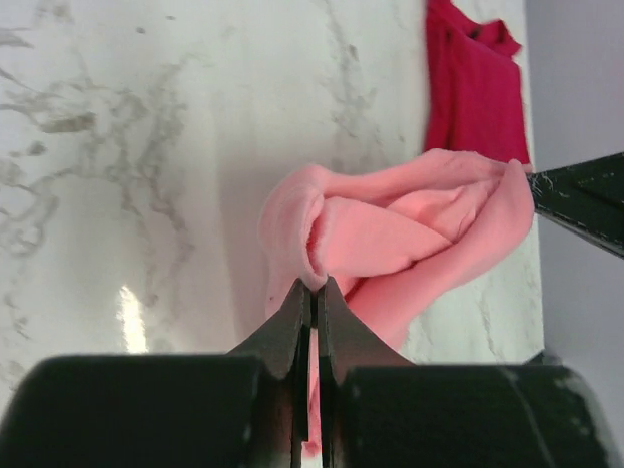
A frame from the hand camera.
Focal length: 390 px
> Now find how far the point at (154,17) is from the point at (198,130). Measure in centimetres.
Close to 7.0 centimetres.
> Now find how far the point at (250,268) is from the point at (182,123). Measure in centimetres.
Close to 10.4 centimetres.
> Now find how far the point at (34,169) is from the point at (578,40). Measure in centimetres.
Close to 74.2 centimetres.
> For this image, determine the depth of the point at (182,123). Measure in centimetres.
Maybe 24.7 centimetres.
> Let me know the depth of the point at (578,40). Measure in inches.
23.8 inches.
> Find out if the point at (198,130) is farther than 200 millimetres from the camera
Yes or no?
Yes
